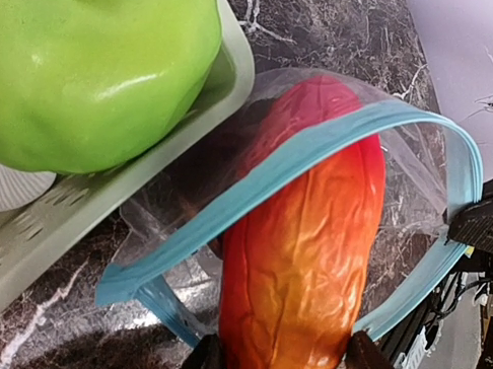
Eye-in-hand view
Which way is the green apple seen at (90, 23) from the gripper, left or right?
Left.

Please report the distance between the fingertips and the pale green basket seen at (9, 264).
About 7.8 cm.

